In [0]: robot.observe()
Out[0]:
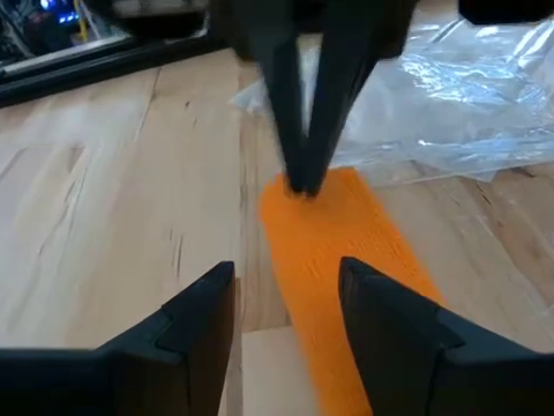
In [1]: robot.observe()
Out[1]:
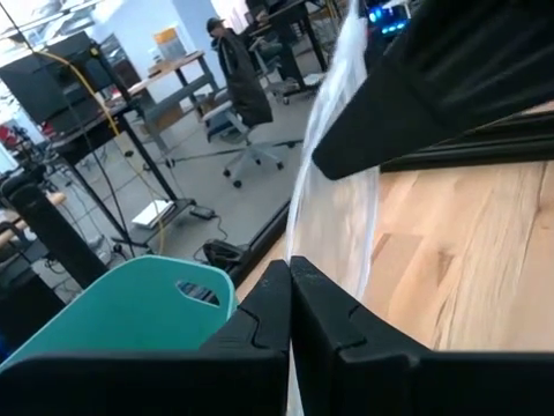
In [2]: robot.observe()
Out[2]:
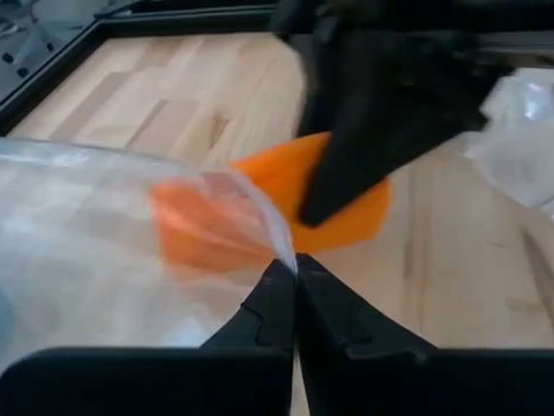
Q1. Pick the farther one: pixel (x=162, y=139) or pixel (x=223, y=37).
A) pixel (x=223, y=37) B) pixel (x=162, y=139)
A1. A

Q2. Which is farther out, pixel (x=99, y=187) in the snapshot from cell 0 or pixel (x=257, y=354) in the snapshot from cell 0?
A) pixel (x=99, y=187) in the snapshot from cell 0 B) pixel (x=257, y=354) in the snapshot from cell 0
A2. A

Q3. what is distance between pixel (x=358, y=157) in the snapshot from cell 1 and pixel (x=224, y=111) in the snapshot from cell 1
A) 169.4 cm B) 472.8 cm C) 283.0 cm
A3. C

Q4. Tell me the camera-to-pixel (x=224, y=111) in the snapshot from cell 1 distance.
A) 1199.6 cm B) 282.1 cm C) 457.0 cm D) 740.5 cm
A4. B

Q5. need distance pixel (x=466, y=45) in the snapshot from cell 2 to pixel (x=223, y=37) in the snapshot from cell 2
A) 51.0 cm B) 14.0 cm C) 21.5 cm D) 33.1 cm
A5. D

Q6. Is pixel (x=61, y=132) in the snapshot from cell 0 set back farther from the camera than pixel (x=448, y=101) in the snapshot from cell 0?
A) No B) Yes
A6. B

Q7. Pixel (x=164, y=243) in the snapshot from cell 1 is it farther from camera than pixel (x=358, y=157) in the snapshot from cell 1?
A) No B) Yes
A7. B

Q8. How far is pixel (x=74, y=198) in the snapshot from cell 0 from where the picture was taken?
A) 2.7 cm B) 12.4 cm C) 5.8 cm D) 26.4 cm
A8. D

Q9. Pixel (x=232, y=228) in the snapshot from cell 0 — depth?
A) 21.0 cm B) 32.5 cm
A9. A

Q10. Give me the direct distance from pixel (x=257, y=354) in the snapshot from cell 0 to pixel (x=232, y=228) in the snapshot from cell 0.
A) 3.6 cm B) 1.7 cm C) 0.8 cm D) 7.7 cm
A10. D

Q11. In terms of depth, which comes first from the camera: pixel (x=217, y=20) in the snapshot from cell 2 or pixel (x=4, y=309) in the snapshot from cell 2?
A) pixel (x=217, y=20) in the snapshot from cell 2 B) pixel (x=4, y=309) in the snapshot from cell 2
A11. B

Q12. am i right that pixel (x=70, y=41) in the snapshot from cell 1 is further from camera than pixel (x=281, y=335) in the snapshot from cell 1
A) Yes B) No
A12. A

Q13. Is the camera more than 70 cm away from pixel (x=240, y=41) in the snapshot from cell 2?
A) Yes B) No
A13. B

